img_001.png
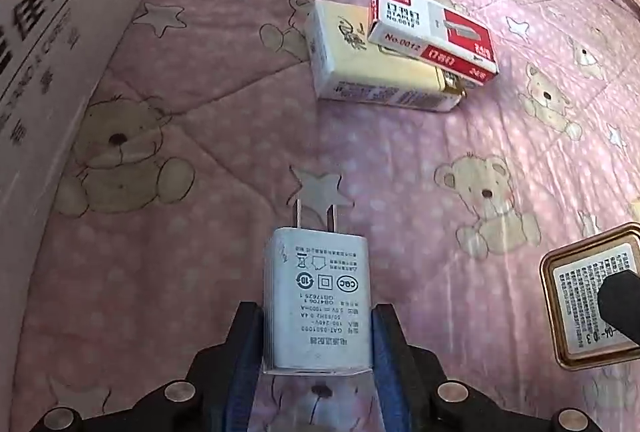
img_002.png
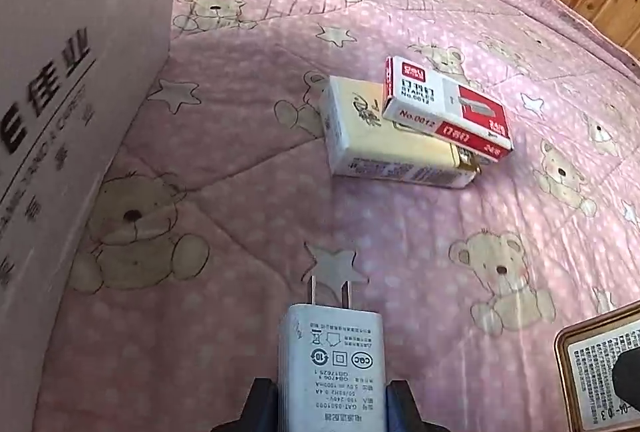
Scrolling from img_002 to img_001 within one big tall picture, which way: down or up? down
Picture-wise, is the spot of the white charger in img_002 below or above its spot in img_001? below
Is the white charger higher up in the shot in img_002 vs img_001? no
